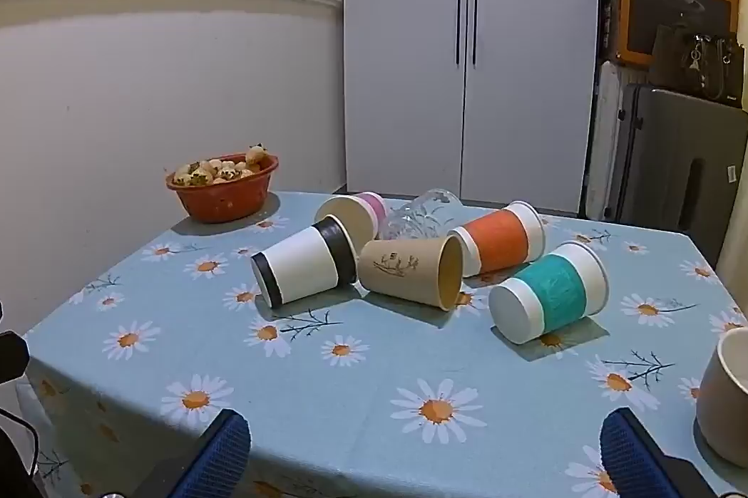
To grasp the teal-banded paper cup, what opening width is needed?
=> Maybe 60 millimetres.
Measure the teal-banded paper cup at 563,288 to the light blue daisy cloth at 425,466, straight line.
=> Estimated: 185 millimetres.
what is distance of the light blue daisy cloth to the camera
=> Looks like 262 millimetres.
